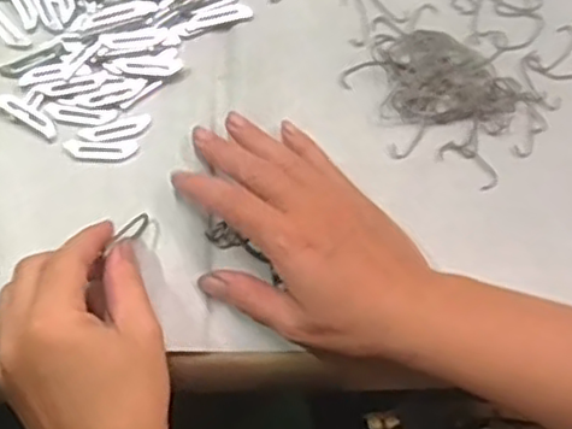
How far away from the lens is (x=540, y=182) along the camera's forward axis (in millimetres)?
454

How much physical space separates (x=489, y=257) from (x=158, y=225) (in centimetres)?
18.7

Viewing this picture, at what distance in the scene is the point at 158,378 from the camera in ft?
1.21

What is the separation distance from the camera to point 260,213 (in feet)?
1.31

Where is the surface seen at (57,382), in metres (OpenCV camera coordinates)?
(-0.099, 0.071, 0.343)

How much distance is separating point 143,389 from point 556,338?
0.20m

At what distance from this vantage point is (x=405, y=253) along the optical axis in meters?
0.41

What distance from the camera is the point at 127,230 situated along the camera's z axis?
42.5 centimetres

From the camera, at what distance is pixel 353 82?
18.13 inches

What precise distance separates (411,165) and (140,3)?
19.1cm

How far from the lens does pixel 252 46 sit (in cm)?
46.2

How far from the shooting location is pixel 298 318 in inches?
15.51

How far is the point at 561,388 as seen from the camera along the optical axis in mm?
370

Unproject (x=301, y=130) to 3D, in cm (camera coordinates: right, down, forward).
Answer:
(0.9, -5.0, 45.1)

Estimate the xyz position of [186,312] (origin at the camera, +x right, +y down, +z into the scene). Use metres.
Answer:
(-0.054, 0.051, 0.422)

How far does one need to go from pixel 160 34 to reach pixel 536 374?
0.28 metres

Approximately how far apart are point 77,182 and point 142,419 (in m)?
0.15

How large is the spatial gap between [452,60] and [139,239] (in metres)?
0.22
